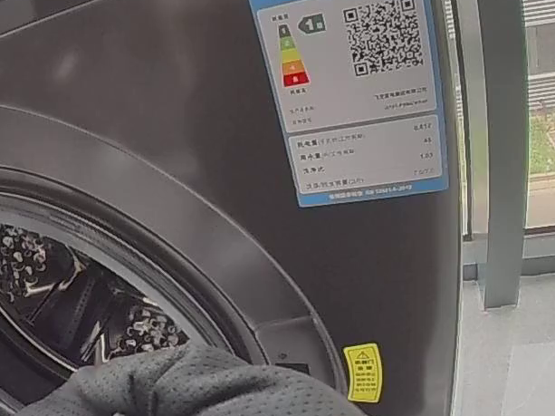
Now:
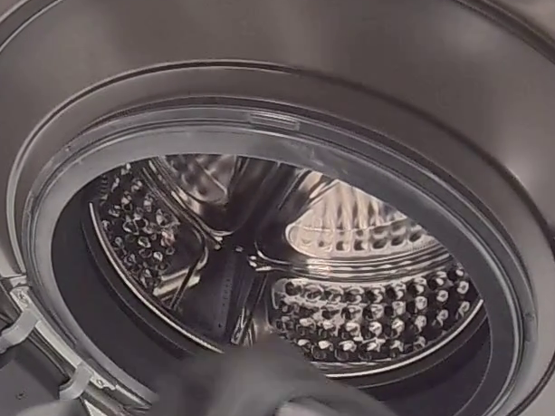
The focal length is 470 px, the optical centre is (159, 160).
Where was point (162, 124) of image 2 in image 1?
[2, 206]
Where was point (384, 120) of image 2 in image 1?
[136, 237]
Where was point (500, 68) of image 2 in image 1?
[203, 226]
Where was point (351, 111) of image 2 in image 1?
[116, 226]
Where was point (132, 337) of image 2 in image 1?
out of view
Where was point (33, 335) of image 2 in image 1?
out of view
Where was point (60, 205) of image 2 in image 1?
out of view
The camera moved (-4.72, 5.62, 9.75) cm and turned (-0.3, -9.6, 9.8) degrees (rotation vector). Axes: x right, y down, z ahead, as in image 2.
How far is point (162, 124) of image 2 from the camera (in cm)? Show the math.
Same point in image 1: (2, 206)
Lens distortion: small
Corrected for the turn = (2, 206) rotated by (0.3, 9.6, -9.8) degrees = (95, 220)
Parallax in y = 220 - 124 = 96 px
Pixels from centre = 220 - 160 = 60 px
Depth = (focal length * move down - pixels from centre * move ahead) / parallax = (470 * 5.62 - 60 * 9.75) / 96 = (2641.4 - 585) / 96 = 2056.4 / 96 = 21.4 cm
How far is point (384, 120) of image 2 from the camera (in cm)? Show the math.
Same point in image 1: (136, 237)
Lens distortion: too large to triangulate
Estimated depth ≈ 17.1 cm
